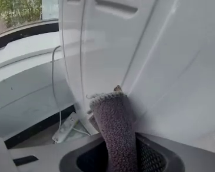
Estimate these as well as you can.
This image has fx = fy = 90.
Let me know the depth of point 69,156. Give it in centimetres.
I'd estimate 5.5 centimetres.

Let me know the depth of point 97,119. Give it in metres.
Point 97,119 sits about 0.079 metres away.

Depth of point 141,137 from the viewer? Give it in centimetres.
Point 141,137 sits about 7.8 centimetres away.

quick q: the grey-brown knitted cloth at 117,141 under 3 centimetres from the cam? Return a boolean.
false

